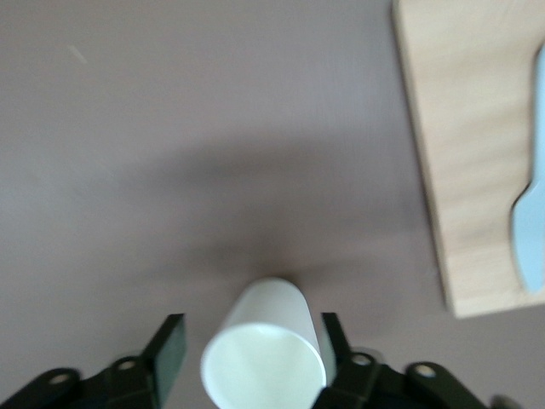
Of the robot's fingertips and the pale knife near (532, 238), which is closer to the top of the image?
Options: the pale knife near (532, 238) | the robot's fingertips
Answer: the pale knife near (532, 238)
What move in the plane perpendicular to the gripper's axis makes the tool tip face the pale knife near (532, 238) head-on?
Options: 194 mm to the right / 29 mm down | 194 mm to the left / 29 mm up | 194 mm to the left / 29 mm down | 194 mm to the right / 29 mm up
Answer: 194 mm to the right / 29 mm up
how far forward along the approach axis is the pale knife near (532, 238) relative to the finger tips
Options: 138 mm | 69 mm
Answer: 69 mm
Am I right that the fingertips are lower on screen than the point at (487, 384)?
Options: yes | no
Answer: no
